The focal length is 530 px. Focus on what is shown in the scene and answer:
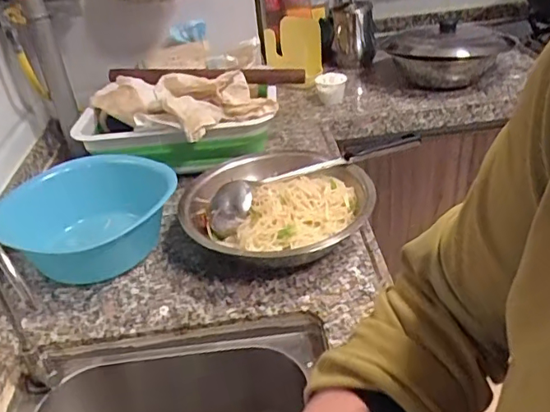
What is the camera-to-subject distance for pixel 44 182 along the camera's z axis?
86.4cm

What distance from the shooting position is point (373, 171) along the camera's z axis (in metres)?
1.213

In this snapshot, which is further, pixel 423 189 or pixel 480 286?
pixel 423 189

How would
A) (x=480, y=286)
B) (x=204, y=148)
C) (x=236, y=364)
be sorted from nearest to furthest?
(x=480, y=286) → (x=236, y=364) → (x=204, y=148)

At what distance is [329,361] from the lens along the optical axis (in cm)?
36.6

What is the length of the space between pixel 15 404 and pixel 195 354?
22.1 cm

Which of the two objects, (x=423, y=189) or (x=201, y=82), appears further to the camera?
(x=423, y=189)

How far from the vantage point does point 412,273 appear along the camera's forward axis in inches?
15.05

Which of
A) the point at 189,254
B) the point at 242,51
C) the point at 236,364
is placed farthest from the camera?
the point at 242,51

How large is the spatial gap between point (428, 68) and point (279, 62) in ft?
1.187

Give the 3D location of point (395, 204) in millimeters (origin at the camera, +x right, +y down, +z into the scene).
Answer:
(282, -3, 1249)

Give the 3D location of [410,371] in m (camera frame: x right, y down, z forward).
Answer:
(0.087, 0.106, 0.340)

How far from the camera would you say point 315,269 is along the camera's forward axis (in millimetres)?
745

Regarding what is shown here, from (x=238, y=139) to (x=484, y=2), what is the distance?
4.052ft

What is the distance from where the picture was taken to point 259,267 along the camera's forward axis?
743 mm

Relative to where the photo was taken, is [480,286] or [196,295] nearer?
[480,286]

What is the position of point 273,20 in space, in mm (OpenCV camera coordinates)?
(-5, -531, 1518)

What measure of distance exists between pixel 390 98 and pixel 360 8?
372 millimetres

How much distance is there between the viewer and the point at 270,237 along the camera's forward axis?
71.3cm

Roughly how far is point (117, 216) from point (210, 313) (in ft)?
0.979

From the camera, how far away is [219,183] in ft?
2.862

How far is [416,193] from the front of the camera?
1.259 metres

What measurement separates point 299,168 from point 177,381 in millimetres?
356
